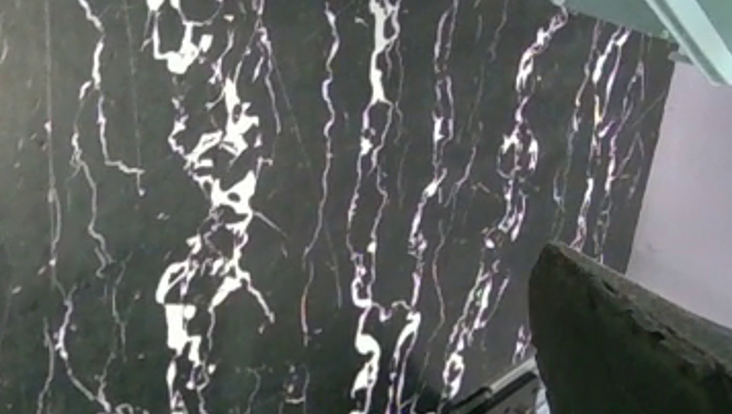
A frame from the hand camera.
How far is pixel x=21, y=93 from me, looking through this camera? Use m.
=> 0.312 m
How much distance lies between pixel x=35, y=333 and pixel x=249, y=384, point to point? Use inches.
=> 5.9 in
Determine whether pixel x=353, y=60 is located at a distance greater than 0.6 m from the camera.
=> No
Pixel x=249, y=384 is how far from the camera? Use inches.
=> 19.0 in
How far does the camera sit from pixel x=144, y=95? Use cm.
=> 35.7 cm
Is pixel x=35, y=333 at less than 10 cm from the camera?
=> No
